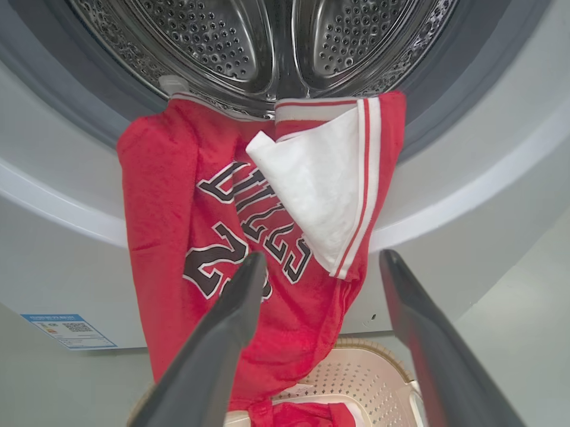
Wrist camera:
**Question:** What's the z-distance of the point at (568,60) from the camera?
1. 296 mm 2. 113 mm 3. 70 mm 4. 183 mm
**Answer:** 4

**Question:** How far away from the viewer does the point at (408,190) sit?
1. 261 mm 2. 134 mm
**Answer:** 1

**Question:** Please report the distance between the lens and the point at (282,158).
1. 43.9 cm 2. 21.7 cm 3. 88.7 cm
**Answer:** 2

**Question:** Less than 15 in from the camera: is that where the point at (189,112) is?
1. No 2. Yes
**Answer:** 2

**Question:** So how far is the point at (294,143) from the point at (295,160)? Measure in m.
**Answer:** 0.012 m.

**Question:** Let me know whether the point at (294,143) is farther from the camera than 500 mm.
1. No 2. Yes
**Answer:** 1

